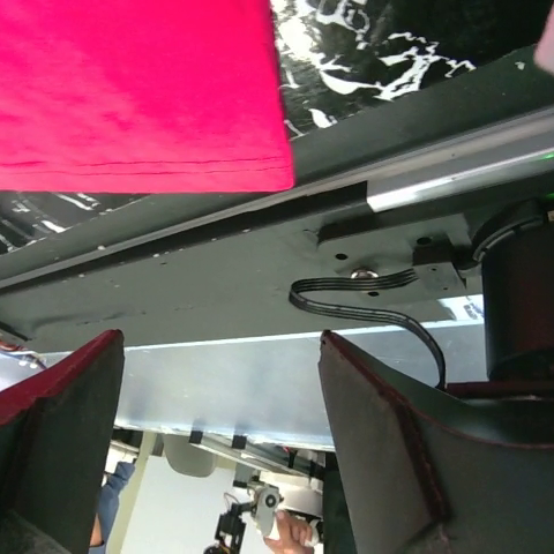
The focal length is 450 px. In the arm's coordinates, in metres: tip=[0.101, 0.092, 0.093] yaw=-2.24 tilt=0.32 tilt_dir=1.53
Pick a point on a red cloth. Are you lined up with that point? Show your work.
Red cloth: pixel (17, 95)
Going straight down, the gripper lands at: (270, 159)
Error right in the image: about -0.109 m
Error up in the image: about 0.013 m
Image right, in the arm's axes = (cos(yaw), sin(yaw)) = (cos(-2.24), sin(-2.24)) = (-0.620, -0.784)
Image up, in the arm's axes = (-sin(yaw), cos(yaw)) = (0.784, -0.620)
Move = error right * image right + error up * image up = -0.109 * (-0.620, -0.784) + 0.013 * (0.784, -0.620) = (0.078, 0.077) m
Target = tip + move = (0.101, 0.092) + (0.078, 0.077) = (0.179, 0.169) m
Length of the move = sqrt(0.078^2 + 0.077^2) = 0.110 m
Lined up (within 0.02 m)? 0.110 >= 0.02, so no
